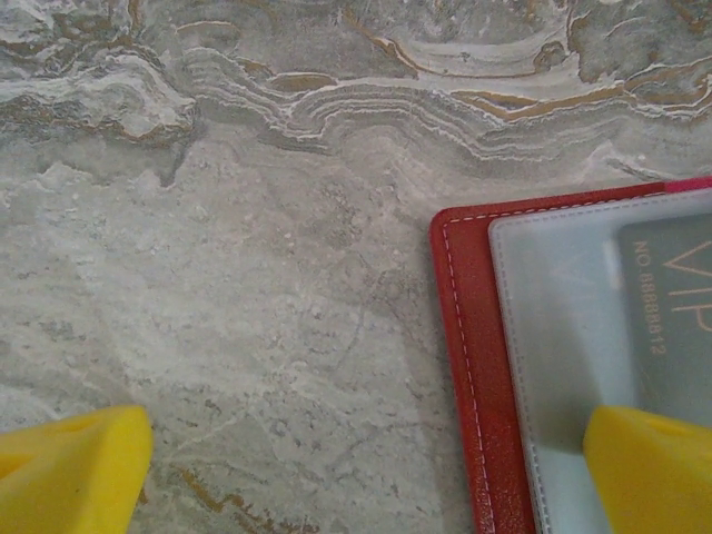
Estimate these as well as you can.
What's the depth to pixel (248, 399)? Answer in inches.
4.0 inches
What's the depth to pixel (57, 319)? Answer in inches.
4.1 inches
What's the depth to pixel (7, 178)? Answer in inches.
4.2 inches
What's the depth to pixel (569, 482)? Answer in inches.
3.9 inches
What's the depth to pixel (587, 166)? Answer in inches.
4.3 inches
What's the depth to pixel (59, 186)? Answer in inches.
4.2 inches
